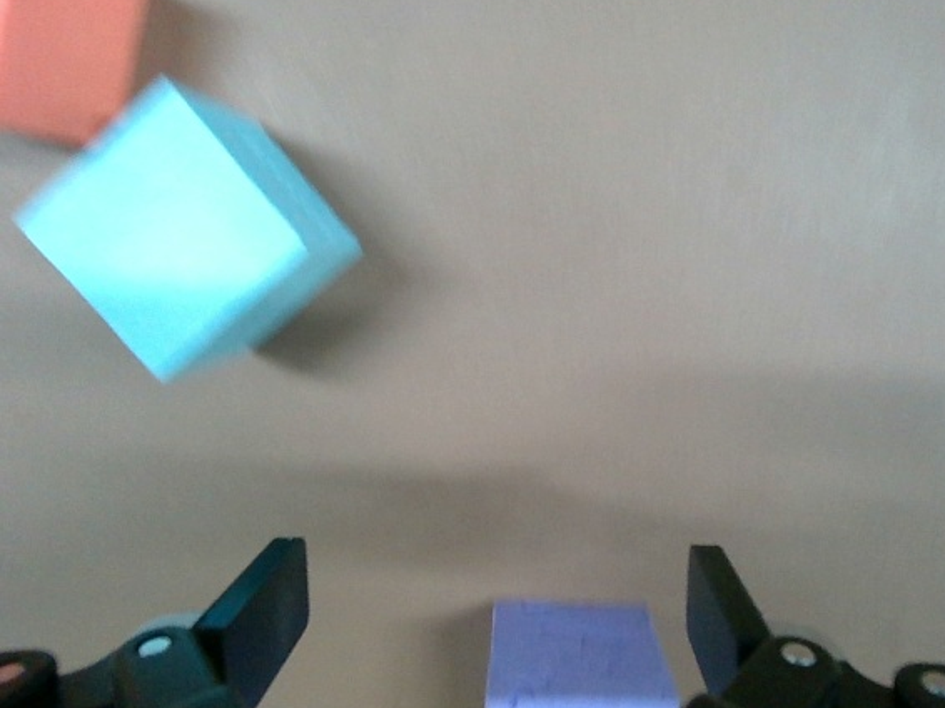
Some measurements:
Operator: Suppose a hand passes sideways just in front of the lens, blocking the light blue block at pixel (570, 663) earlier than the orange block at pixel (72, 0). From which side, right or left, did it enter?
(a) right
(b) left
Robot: a
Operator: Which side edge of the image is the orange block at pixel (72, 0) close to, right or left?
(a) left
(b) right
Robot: a
